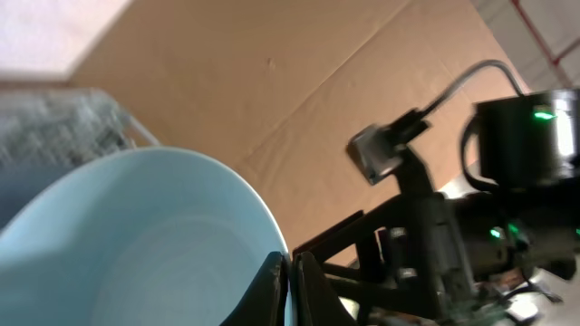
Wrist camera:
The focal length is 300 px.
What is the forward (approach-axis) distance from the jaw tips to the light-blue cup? 39 millimeters.
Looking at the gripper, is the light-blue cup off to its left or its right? Left.
